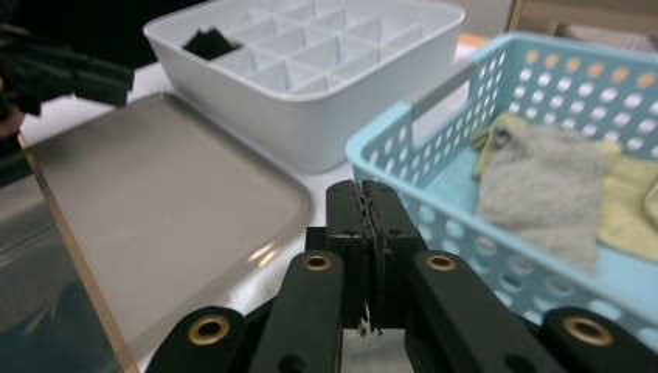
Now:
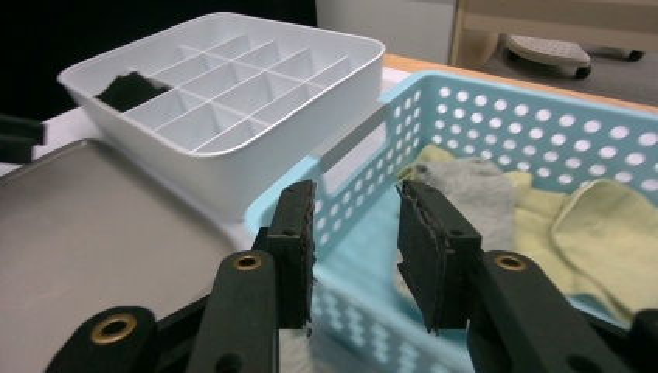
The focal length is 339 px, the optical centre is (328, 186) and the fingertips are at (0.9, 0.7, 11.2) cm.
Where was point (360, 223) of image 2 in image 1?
[434, 181]
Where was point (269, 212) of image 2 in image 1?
[368, 147]
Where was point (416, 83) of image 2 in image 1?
[504, 44]
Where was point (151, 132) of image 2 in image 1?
[241, 79]
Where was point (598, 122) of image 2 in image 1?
out of view
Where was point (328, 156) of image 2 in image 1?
[419, 104]
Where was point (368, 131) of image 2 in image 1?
[455, 86]
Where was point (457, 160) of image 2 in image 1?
[539, 126]
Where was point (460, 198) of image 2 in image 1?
[544, 160]
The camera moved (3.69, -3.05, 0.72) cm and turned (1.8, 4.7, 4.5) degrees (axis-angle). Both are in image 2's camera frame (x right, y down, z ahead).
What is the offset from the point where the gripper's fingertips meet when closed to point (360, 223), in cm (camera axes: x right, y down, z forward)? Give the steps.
Same point in image 1: (434, 181)
Lens distortion: small
With the camera's turn undone = (434, 181) rotated by (-1.8, -4.7, -4.5) degrees = (404, 185)
Disparity in x = 404 − 360 = 44 px
Pixels from centre = 404 − 328 = 76 px
Depth = (focal length × move right − pixels from centre × move ahead) ÷ disparity = (339 × 3.69 − 76 × 0.72) ÷ 44 = (1250.91 − 54.72) ÷ 44 = 1196.19 ÷ 44 = 27.2 cm
Right of the camera = (x − centre x) × depth ÷ focal length = (360 − 328) × 27.2 ÷ 339 = 2.6 cm
Down from the camera = (y − centre y) × depth ÷ focal length = (223 − 186) × 27.2 ÷ 339 = 3.0 cm
Offset = (right, down, depth) − fingertips = (2.6, 3.0, 27.2) − (0.9, 0.7, 11.2) = (1.7, 2.3, 16.0) cm
Is that point where the fingertips would close? no
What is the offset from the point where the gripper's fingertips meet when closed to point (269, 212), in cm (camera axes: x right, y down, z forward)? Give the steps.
Same point in image 1: (368, 147)
Lens distortion: small
With the camera's turn undone = (368, 147) rotated by (-1.8, -4.7, -4.5) degrees = (337, 156)
Disparity in x = 337 − 269 = 68 px
Pixels from centre = 337 − 328 = 9 px
Depth = (focal length × move right − pixels from centre × move ahead) ÷ disparity = (339 × 3.69 − 9 × 0.72) ÷ 68 = (1250.91 − 6.48) ÷ 68 = 1244.43 ÷ 68 = 18.3 cm
Right of the camera = (x − centre x) × depth ÷ focal length = (269 − 328) × 18.3 ÷ 339 = -3.2 cm
Down from the camera = (y − centre y) × depth ÷ focal length = (212 − 186) × 18.3 ÷ 339 = 1.4 cm
Offset = (right, down, depth) − fingertips = (-3.2, 1.4, 18.3) − (0.9, 0.7, 11.2) = (-4.1, 0.7, 7.1) cm
Is that point where the fingertips would close? no
